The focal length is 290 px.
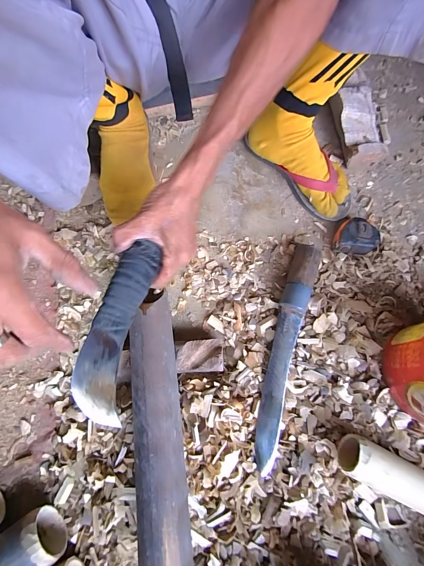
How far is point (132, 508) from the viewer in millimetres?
358

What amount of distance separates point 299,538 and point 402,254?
44.6 centimetres

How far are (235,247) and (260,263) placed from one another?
0.160ft

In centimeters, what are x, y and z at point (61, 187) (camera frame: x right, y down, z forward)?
(-13.0, -8.2, 25.0)

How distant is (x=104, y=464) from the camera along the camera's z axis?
14.36 inches

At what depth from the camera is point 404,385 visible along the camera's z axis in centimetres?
38.4

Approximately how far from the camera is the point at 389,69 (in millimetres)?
616

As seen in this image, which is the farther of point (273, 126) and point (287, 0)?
point (273, 126)

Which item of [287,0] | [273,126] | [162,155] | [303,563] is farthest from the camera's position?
[162,155]

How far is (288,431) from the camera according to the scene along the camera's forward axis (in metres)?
0.398

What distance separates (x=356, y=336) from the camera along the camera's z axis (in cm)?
43.7

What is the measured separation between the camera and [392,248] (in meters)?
0.499

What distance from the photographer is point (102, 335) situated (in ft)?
0.857

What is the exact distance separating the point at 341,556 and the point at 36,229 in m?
0.485

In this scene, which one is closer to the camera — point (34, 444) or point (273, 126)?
point (34, 444)

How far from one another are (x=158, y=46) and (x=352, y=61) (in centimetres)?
25.1

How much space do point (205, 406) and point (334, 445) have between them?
0.179 metres

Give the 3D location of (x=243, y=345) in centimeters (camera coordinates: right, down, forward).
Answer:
(4.7, 9.3, 43.4)

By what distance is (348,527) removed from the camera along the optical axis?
356 millimetres

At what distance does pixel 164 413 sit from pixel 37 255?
0.760ft

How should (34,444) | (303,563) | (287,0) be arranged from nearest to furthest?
(287,0) < (303,563) < (34,444)

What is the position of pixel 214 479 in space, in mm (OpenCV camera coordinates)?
(3, 244, 360)

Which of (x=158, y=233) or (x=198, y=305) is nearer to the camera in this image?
(x=158, y=233)
